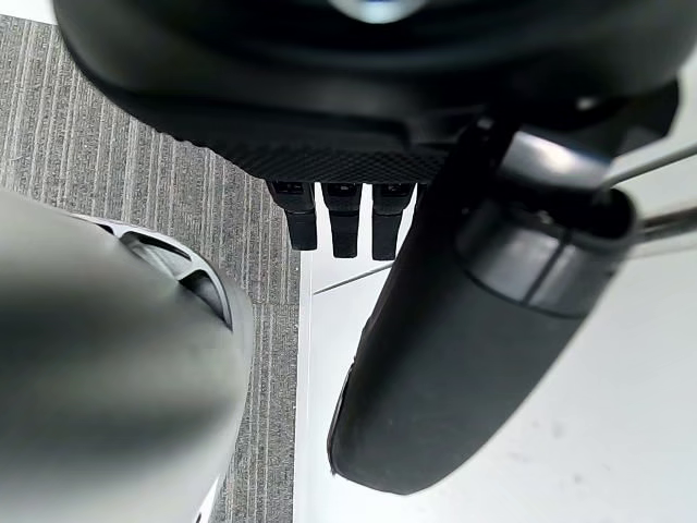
Camera-to-point <482, 286> range in centimetres? Roughly is fine. Don't use digits.
Four centimetres.
Between point <309, 160> and point <184, 153>, which is nearer the lens?
Point <309, 160>.
Nearer to camera: point <129, 400>, or point <589, 98>?
Point <589, 98>.
Give me the depth of point <208, 181>. [centimetres] Roughly is fine. Don't use digits.
Fifty-seven centimetres.
What distance separates point <102, 184> from the camera in centimetres? Roughly is fine. Don't use digits.
Fifty-one centimetres.
